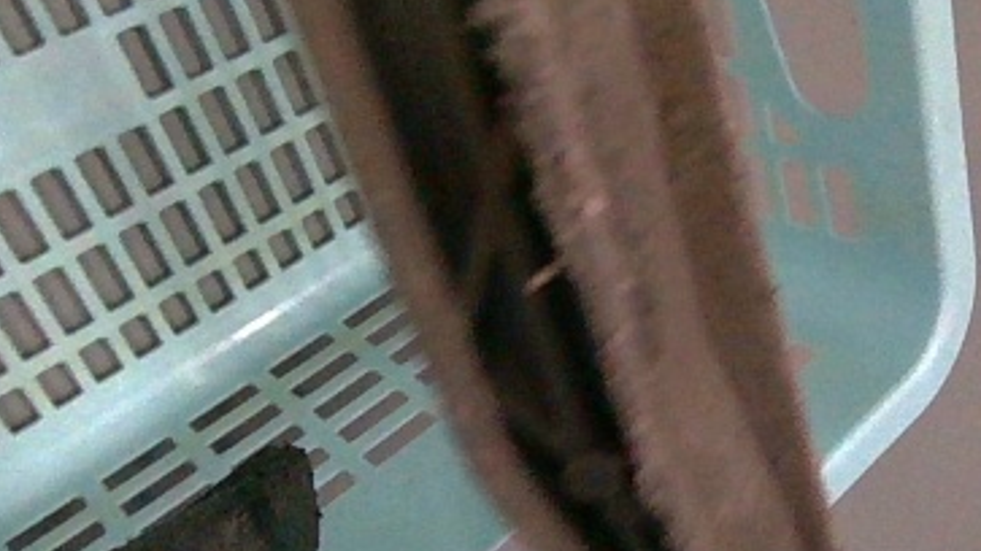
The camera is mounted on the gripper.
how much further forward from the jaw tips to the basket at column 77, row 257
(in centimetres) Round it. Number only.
20
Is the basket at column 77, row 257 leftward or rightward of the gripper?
left
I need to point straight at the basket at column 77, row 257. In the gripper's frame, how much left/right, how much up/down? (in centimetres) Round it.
left: 18; down: 9
